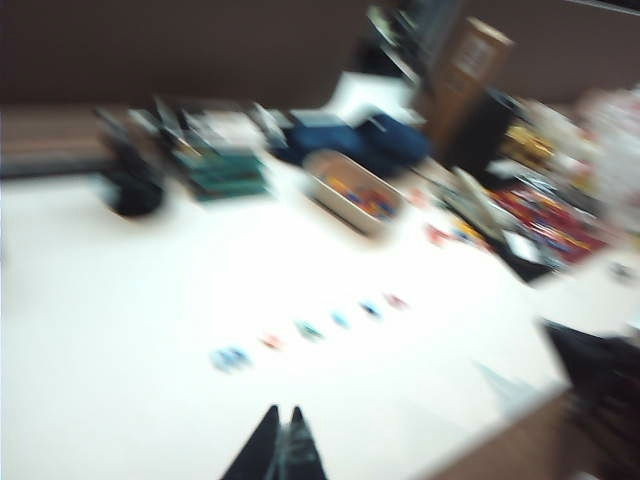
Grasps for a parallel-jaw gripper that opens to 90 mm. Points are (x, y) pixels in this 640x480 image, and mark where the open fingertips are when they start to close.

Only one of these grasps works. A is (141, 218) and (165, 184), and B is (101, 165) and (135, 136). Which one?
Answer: B

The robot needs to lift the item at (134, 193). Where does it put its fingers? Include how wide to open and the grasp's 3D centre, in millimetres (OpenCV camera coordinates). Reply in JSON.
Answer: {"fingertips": [[97, 164], [163, 165]], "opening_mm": 80, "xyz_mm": [-262, -101, 607]}

